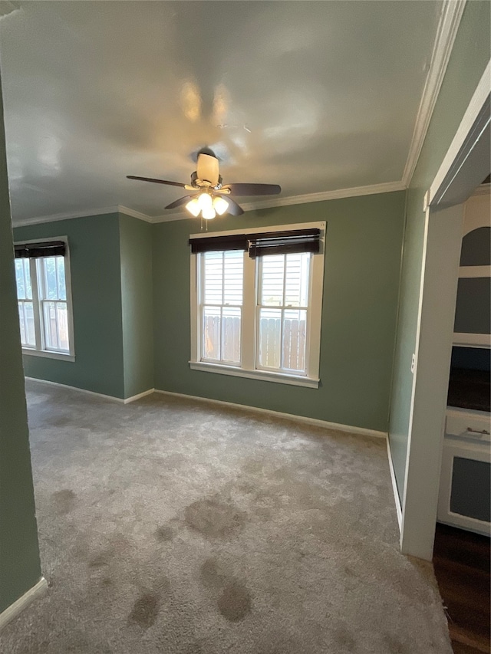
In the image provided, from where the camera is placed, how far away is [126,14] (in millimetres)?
1147

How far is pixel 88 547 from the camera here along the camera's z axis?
5.59 ft

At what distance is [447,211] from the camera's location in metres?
1.46

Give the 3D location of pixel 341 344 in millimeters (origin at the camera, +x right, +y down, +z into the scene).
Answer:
(1029, 189, 3174)

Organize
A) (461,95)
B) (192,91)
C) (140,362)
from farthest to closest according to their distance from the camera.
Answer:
(140,362)
(192,91)
(461,95)

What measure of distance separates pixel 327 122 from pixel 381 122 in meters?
0.33

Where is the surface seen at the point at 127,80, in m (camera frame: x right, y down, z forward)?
(-0.58, -1.22, 1.47)

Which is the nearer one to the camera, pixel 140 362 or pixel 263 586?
pixel 263 586

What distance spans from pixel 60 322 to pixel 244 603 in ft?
14.4

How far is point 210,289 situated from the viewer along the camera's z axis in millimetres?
3850

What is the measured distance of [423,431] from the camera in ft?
5.24

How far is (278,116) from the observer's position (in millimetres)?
1759

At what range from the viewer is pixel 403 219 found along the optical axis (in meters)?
2.81

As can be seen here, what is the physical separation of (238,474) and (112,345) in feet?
8.08

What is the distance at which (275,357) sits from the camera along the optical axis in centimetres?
359

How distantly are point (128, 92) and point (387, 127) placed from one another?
1.54 metres

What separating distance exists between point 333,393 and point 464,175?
8.09 ft

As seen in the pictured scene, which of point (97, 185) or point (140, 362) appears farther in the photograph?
point (140, 362)

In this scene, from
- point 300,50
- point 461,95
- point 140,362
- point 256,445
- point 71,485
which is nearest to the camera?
point 461,95

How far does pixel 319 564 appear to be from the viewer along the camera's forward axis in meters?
1.62

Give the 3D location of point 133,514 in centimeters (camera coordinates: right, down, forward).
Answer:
(-74, 124, 196)

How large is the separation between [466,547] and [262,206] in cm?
332

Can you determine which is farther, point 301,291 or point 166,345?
point 166,345
